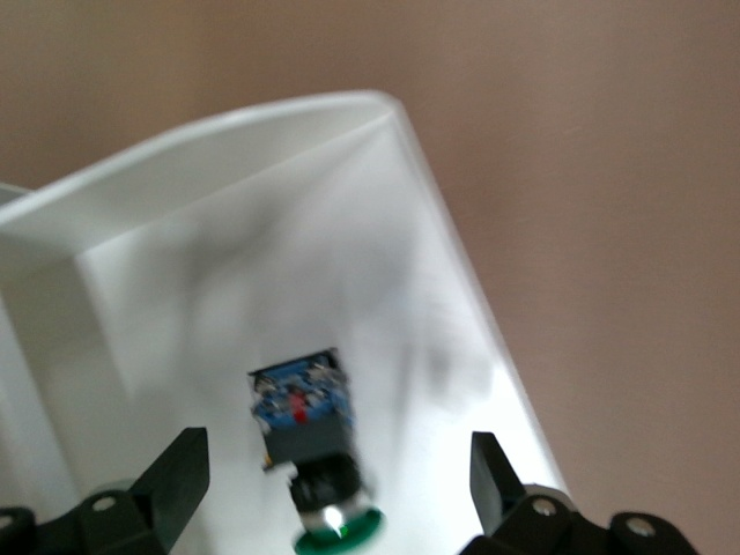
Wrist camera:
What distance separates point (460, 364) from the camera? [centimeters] Around 24.8 centimeters.
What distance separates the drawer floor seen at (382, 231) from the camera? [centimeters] Around 25.1 centimeters.
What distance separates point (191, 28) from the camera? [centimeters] Around 29.7 centimeters.
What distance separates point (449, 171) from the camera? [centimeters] Around 27.9 centimeters.
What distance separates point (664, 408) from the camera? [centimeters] Around 26.4 centimeters.
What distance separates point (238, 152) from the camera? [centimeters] Around 21.5 centimeters.
